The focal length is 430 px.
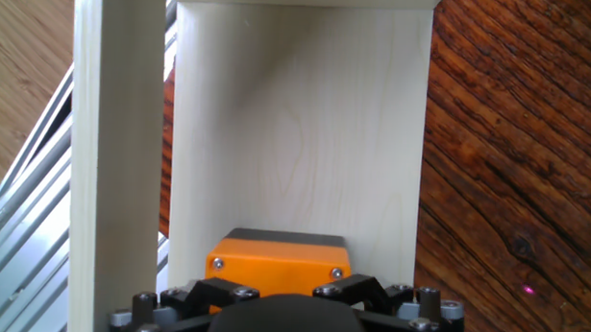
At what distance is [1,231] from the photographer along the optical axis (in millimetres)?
585

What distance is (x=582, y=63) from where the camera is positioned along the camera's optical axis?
1.731 feet

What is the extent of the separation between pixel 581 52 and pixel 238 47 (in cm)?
45.3

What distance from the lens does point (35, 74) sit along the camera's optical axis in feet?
4.80

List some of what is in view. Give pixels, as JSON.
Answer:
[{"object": "box", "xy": [277, 264]}]

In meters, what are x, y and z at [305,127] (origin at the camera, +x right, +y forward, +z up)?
(0.007, 0.298, 0.027)

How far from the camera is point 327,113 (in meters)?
0.30

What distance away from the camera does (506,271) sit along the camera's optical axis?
55.1cm

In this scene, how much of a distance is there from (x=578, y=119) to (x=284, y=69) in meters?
0.42

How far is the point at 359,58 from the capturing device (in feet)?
0.96

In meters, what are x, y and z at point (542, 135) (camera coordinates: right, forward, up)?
(0.303, 0.536, 0.037)

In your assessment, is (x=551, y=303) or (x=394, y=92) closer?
(x=394, y=92)

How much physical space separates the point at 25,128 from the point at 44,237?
3.585 ft

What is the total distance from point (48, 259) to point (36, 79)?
3.673ft

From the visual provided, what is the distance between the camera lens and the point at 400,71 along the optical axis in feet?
0.95

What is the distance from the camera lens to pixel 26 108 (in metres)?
1.47

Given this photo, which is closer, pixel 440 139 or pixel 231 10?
pixel 231 10
